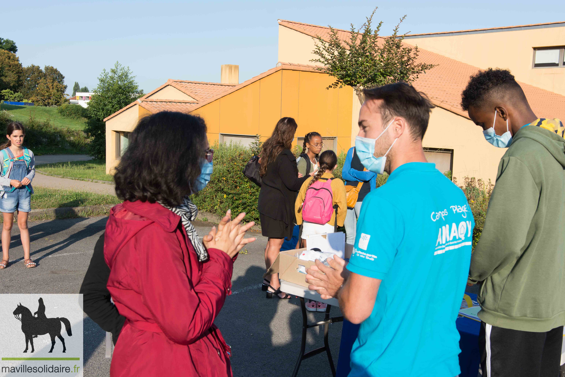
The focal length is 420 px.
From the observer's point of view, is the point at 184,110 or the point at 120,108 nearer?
the point at 184,110

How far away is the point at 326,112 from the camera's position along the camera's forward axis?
17.3m

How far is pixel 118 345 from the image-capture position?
165 cm

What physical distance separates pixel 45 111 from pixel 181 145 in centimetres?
5861

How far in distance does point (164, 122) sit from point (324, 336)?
298 cm

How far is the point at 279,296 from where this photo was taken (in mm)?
5563

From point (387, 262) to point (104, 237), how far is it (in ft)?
3.82

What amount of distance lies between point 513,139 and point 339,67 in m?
9.12

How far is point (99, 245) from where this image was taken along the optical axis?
186cm

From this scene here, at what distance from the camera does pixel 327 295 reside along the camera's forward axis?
1.94m

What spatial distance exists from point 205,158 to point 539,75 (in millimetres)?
23385

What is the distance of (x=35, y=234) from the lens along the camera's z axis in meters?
8.62

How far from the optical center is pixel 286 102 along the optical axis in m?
16.1

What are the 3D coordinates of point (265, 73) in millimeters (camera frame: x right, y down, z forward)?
(-649, -4371, 15806)

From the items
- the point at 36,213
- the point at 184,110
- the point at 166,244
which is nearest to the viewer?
the point at 166,244

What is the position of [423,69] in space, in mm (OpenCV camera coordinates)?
(3742, -3156, 10978)

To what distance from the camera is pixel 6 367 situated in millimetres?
3780

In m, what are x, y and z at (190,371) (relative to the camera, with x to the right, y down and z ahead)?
(-0.35, 0.71, 1.60)

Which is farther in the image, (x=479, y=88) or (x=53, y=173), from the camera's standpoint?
(x=53, y=173)

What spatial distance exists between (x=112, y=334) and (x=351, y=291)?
1188 mm

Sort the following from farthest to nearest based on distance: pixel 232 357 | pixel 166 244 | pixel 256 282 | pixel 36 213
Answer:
pixel 36 213
pixel 256 282
pixel 232 357
pixel 166 244

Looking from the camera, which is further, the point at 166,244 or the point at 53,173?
the point at 53,173

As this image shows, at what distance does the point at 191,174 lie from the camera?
67.8 inches
